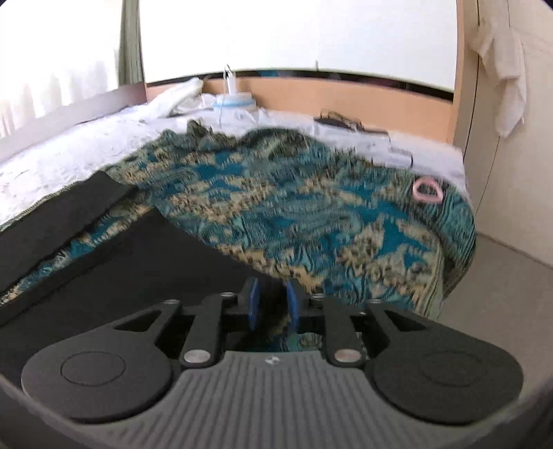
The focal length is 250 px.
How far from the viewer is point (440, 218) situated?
26.3 cm

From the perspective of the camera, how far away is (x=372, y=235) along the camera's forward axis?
23.8cm

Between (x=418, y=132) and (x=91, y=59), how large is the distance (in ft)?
5.582

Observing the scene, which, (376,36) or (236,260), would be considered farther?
(376,36)

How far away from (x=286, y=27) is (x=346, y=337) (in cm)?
83.3

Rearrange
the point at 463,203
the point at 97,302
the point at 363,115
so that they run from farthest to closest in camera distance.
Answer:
the point at 363,115
the point at 463,203
the point at 97,302

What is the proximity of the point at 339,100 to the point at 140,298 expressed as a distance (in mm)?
690

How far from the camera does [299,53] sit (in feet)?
2.131

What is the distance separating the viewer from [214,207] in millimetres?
294

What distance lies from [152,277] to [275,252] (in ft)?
0.363

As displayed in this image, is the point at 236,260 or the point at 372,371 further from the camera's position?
the point at 236,260

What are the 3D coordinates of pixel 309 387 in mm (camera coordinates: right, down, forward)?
(8, 36, 46)

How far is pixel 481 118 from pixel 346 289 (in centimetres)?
112.4

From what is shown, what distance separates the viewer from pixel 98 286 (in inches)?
7.61

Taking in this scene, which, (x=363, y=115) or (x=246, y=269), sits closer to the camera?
(x=246, y=269)

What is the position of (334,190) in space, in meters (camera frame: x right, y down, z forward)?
(0.074, -0.036, 0.308)

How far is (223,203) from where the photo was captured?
297mm

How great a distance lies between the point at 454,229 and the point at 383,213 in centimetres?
10.0

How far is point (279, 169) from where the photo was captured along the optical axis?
355mm

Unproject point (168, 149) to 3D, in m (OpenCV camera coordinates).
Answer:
(-0.206, -0.138, 0.464)

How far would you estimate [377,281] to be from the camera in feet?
0.634

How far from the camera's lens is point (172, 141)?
48.2cm

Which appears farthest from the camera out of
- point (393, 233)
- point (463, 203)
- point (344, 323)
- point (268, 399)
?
point (463, 203)
